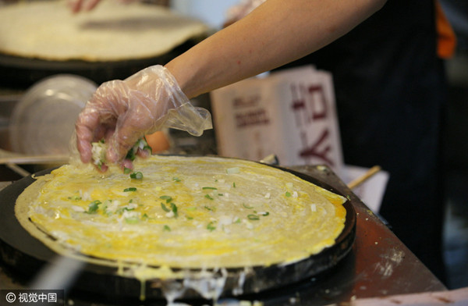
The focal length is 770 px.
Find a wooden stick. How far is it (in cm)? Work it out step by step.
Position in the image: (363, 177)
Edges: (349, 187), (380, 167)
Apparent size = √((380 - 349)² + (187 - 167)²) = 37 px
True size ≈ 5.4 cm
Distance from the camera = focal length × true size / apparent size = 770 × 5.4 / 37 = 112.4 cm
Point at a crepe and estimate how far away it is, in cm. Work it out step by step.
Position in the image: (181, 214)
Edges: (15, 209), (345, 216)
Apparent size = √((345 - 15)² + (216 - 209)²) = 330 px
True size ≈ 37.5 cm
Distance from the camera = focal length × true size / apparent size = 770 × 37.5 / 330 = 87.5 cm
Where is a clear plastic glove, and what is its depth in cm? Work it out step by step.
Position in the image: (136, 113)
Edges: (76, 130), (187, 99)
Apparent size = √((187 - 76)² + (130 - 99)²) = 115 px
True size ≈ 14.0 cm
Distance from the camera = focal length × true size / apparent size = 770 × 14.0 / 115 = 93.7 cm
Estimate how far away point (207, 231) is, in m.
0.84
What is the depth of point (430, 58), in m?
1.48
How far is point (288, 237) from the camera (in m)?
0.83
